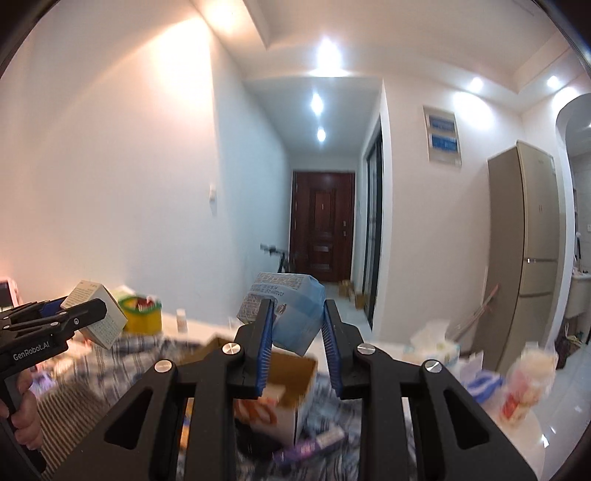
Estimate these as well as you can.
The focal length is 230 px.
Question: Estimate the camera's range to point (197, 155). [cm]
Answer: 123

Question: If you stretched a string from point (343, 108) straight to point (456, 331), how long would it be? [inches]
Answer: 97

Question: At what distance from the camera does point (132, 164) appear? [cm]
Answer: 75

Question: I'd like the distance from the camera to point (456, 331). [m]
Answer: 1.37

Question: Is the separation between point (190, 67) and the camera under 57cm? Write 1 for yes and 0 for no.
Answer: 0

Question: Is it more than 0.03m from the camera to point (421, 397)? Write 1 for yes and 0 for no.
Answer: 1

